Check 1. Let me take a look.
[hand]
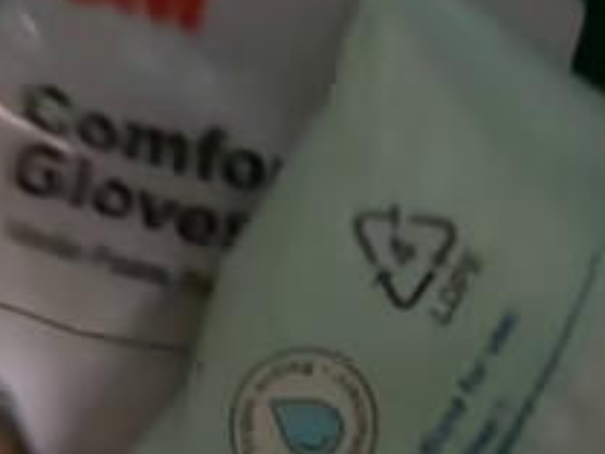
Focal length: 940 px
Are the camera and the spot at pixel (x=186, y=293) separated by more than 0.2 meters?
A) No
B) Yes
A
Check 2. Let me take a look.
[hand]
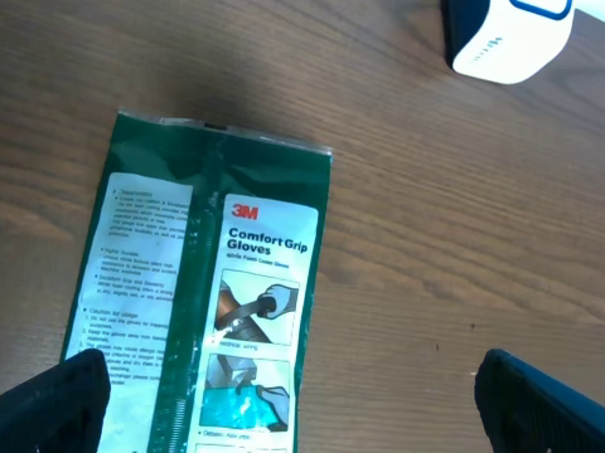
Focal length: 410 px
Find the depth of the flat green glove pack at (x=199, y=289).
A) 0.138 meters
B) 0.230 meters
B
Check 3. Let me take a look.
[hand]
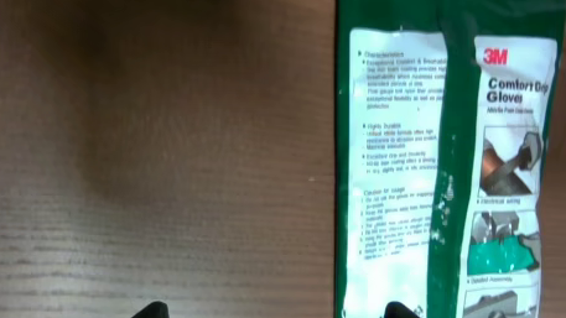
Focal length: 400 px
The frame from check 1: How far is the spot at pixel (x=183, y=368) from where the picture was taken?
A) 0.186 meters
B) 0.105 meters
B
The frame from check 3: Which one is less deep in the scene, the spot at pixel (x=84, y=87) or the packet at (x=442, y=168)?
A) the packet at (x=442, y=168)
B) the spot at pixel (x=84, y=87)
B
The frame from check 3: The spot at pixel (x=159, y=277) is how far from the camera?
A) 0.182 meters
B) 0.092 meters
A
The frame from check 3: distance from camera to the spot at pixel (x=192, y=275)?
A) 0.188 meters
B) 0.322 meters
A
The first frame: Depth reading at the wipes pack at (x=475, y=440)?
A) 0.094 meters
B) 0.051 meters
A
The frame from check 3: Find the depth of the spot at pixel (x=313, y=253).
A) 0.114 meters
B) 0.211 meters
B
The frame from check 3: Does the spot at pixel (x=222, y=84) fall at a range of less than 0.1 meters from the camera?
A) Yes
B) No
B
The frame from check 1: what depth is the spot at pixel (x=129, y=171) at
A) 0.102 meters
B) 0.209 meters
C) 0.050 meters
A
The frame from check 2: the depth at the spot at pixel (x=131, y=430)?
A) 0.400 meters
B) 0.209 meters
B
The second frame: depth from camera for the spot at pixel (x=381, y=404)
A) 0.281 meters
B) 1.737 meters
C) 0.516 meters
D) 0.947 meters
A
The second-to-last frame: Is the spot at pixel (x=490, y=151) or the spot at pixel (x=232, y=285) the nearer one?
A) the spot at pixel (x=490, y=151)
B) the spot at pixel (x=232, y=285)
B
